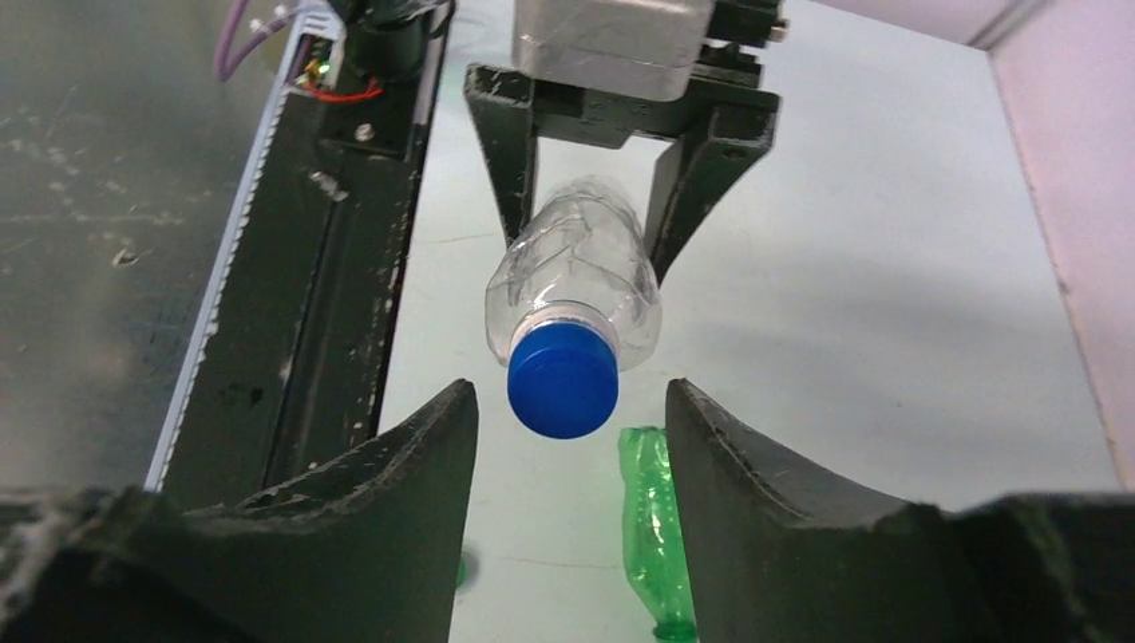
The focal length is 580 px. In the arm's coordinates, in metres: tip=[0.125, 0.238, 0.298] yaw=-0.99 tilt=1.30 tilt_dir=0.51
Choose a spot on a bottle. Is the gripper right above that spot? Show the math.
Bottle: at (573, 304)
Spot straight below the gripper: (569, 391)
Error right in the image ≈ 0.003 m
Error up in the image ≈ 0.029 m
Image right, in the arm's axes = (cos(yaw), sin(yaw)) = (cos(-0.99), sin(-0.99)) = (0.549, -0.836)
Image up, in the arm's axes = (-sin(yaw), cos(yaw)) = (0.836, 0.549)
Move = error right · image right + error up · image up = 0.003 · (0.549, -0.836) + 0.029 · (0.836, 0.549) = (0.026, 0.013) m
Target = tip + move = (0.125, 0.238) + (0.026, 0.013) = (0.151, 0.251) m
Distance to move = √(0.026² + 0.013²) = 0.029 m
Lined up (within 0.02 m)? 0.029 ≥ 0.02, so no
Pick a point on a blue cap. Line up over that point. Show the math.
Blue cap: at (561, 362)
Spot straight below the gripper: (569, 391)
Error right in the image ≈ -0.004 m
Error up in the image ≈ 0.005 m
Image right, in the arm's axes = (cos(yaw), sin(yaw)) = (cos(-0.99), sin(-0.99)) = (0.549, -0.836)
Image up, in the arm's axes = (-sin(yaw), cos(yaw)) = (0.836, 0.549)
Move = error right · image right + error up · image up = -0.004 · (0.549, -0.836) + 0.005 · (0.836, 0.549) = (0.002, 0.006) m
Target = tip + move = (0.125, 0.238) + (0.002, 0.006) = (0.127, 0.244) m
Distance to move = √(0.002² + 0.006²) = 0.006 m
Lined up before the move (within 0.02 m)? 0.006 < 0.02, so yes
